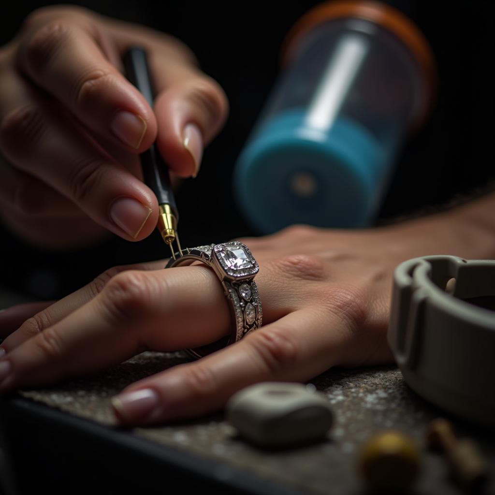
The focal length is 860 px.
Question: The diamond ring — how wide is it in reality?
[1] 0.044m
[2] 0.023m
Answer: 2

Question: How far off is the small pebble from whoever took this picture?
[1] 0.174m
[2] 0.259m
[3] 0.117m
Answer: 1

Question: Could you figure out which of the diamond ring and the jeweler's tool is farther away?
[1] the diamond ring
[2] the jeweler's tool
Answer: 2

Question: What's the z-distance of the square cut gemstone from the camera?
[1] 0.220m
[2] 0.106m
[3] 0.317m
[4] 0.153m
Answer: 1

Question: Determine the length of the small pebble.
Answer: 0.022m

